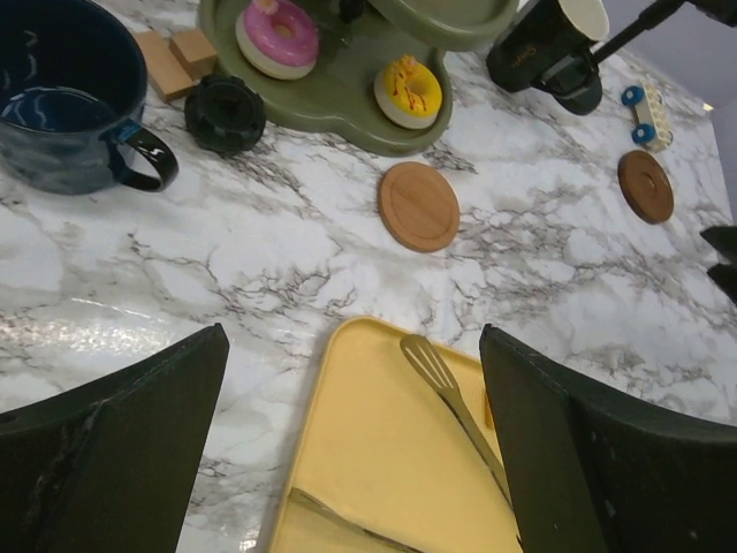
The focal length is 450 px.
Q1. Say whether the yellow tray at [385, 455] is left of the gripper.
(1) No
(2) Yes
A1. (1)

Q2. What's the approach-axis offset to the yellow tray at [385, 455] from the fingertips?
(1) 4.0 cm
(2) 8.5 cm
A2. (1)

Q3. The pink-iced toy doughnut at [274, 31] left of the gripper?
(1) Yes
(2) No
A3. (1)

Q4. Is the olive-green three-tier stand at [331, 100] within 4.9 cm of the gripper's line of approach?
(1) No
(2) Yes
A4. (1)

Q5. gripper to the yellow-iced toy doughnut at [408, 91]: go left or go right?
(1) right
(2) left
A5. (1)

